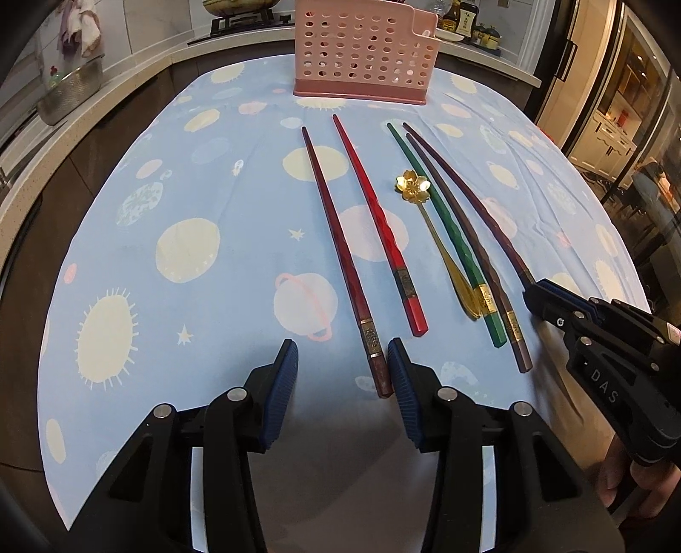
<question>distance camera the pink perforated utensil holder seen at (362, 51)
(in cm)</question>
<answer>23.0 centimeters</answer>
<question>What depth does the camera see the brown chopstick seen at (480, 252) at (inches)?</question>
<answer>6.5 inches</answer>
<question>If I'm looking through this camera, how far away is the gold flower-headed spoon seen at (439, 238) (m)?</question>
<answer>0.169 meters</answer>
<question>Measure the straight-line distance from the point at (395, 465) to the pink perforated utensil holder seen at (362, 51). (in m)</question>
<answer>0.385 meters</answer>
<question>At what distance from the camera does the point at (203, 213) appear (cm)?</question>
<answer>16.6 centimeters</answer>
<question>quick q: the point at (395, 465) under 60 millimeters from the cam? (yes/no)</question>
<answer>no</answer>
